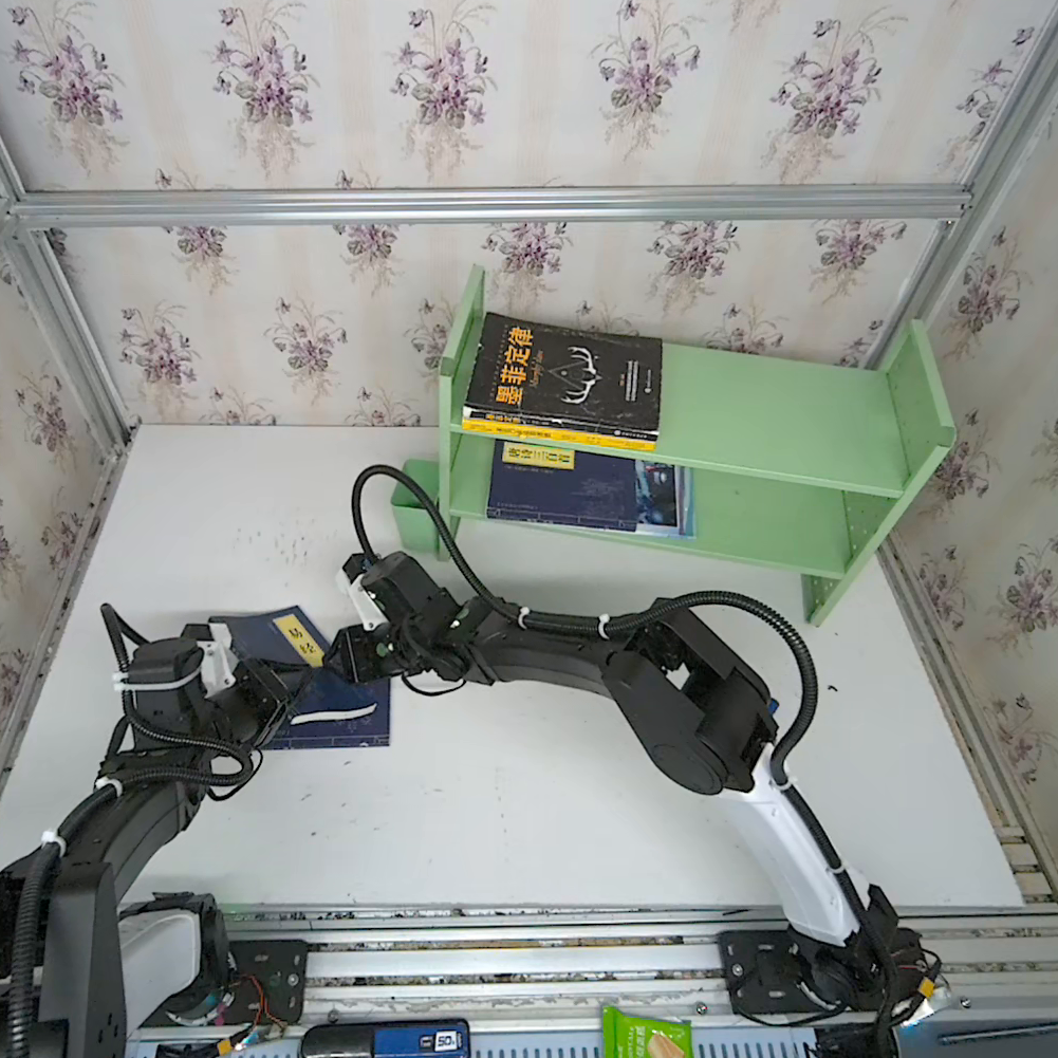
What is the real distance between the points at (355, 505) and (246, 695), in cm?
22.7
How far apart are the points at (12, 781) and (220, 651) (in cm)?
29.8
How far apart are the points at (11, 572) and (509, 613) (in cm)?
68.4
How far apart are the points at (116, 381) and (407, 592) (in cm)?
70.7
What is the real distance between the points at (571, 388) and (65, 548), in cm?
77.1
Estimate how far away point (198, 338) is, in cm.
117.0
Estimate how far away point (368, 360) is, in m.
1.196
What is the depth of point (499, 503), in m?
0.961
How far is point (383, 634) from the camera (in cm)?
85.5
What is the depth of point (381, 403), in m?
1.246
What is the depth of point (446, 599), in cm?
80.2
